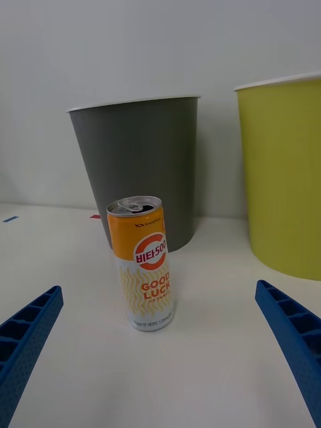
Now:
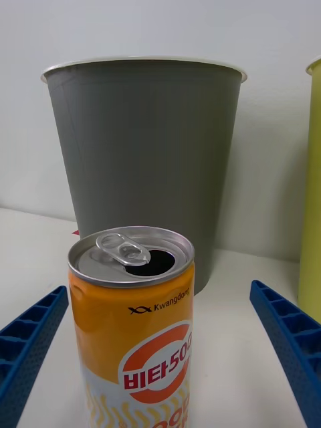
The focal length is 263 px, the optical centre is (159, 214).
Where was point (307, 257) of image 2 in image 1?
[248, 211]
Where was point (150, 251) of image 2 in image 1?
[143, 206]
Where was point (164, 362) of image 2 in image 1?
[152, 250]
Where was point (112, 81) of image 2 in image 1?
[113, 115]
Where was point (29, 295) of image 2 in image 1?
[70, 258]
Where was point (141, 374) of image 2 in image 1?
[143, 255]
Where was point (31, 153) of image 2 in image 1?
[49, 158]
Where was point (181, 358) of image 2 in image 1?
[160, 250]
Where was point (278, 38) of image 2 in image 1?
[224, 62]
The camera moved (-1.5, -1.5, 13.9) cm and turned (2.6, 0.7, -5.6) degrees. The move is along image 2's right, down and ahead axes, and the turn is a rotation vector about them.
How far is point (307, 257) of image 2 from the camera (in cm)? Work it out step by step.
Same point in image 1: (248, 211)
Lens distortion: small
Corrected for the turn = (248, 211) rotated by (-2.6, -0.7, 5.6) degrees = (244, 231)
Disparity in x = 244 - 307 = -63 px
Pixels from centre = 244 - 159 = 85 px
Depth = (focal length · move right - pixels from centre · move ahead) / disparity = (263 · (-1.5) - 85 · 13.9) / (-63) = (-394.5 - 1181.5) / (-63) = -1576 / (-63) = 25.0 cm
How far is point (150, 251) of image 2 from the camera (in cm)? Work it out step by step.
Same point in image 1: (143, 206)
Lens distortion: small
Corrected for the turn = (143, 206) rotated by (-2.6, -0.7, 5.6) degrees = (140, 216)
Disparity in y = 216 - 251 = -35 px
Pixels from centre = 216 - 214 = 2 px
Depth = (focal length · move down - pixels from centre · move ahead) / disparity = (263 · (-1.5) - 2 · 13.9) / (-35) = (-394.5 - 27.8) / (-35) = -422.3 / (-35) = 12.1 cm
